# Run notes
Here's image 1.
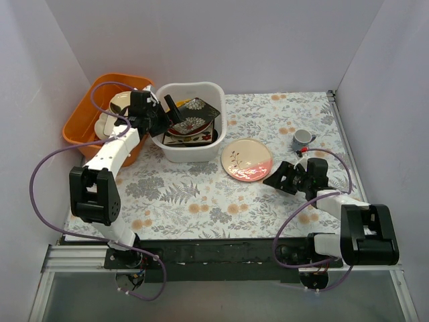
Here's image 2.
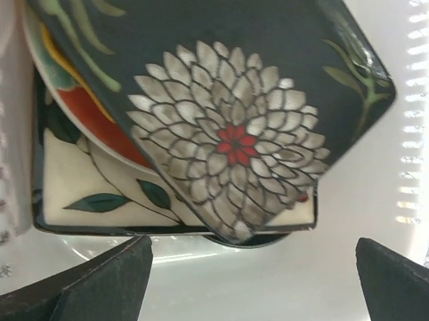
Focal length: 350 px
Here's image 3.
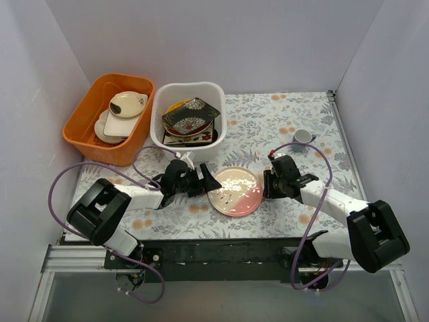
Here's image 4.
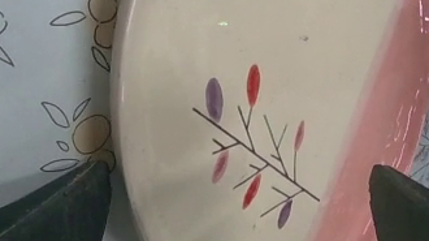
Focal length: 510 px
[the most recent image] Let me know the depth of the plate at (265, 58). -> 198 mm
